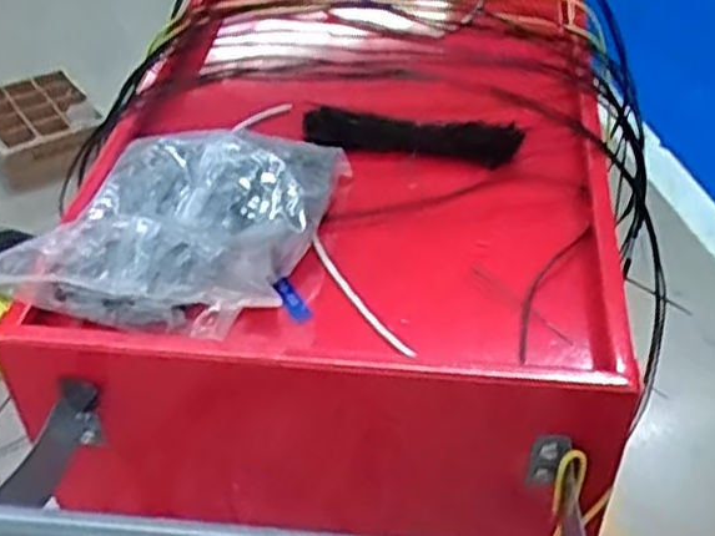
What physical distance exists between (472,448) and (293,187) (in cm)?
27.7

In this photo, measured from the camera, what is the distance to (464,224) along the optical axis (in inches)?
27.70

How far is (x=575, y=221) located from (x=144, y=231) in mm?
337

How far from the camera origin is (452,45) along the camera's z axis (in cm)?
83.6

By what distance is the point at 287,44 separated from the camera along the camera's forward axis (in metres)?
0.882

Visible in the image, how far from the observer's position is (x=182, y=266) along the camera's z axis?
21.32 inches

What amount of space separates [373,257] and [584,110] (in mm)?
245

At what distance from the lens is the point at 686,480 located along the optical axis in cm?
151.4

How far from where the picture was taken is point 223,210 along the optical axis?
2.102 feet

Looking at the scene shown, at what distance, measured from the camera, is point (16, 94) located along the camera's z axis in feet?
7.453

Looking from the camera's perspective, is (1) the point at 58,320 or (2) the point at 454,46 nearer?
(1) the point at 58,320

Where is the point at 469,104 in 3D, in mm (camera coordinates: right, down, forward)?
(99, -144, 780)

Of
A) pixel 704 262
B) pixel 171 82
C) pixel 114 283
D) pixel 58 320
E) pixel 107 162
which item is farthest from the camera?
pixel 704 262

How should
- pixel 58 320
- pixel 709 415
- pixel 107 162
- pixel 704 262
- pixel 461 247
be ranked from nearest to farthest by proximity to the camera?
pixel 58 320 → pixel 461 247 → pixel 107 162 → pixel 709 415 → pixel 704 262

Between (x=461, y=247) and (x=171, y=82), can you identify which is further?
(x=171, y=82)

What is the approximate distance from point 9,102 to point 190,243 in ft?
6.247

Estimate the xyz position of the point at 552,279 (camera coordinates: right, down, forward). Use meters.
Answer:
(0.145, 0.009, 0.659)

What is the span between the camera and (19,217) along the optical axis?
205.1 cm

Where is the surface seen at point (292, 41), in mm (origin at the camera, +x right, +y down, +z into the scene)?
(-64, -224, 886)

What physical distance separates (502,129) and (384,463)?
0.312m

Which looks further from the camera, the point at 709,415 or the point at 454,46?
the point at 709,415

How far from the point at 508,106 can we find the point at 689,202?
1.400 m

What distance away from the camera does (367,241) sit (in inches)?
27.45
